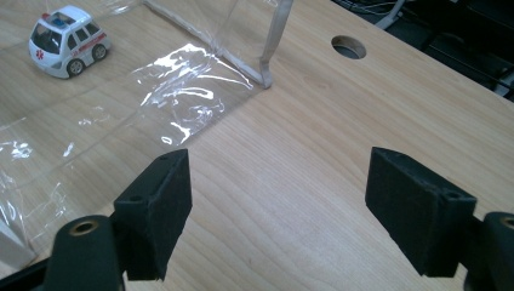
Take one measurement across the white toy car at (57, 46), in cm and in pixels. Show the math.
True size ≈ 6.0 cm
Edges: (35, 61), (93, 22)
Size in the image = sqrt((93 - 35)^2 + (61 - 22)^2) = 70 px
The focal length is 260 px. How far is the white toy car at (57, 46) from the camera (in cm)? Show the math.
Depth = focal length * true size / size in the image = 260 * 6.0 / 70 = 22.3 cm
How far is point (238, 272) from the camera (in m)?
0.180
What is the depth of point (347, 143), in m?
0.258
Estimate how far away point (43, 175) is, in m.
0.192
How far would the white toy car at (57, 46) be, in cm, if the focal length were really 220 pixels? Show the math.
Depth = focal length * true size / size in the image = 220 * 6.0 / 70 = 18.9 cm
